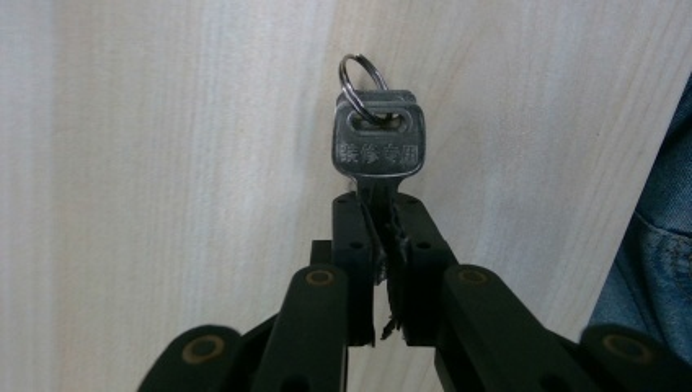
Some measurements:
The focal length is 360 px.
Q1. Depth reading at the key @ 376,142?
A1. approximately 3.3 in

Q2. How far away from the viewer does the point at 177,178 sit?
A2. approximately 4.6 in

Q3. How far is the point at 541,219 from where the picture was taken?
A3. approximately 4.7 in

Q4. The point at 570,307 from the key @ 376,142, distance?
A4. approximately 4.0 in

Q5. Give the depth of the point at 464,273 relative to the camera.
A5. approximately 2.8 in

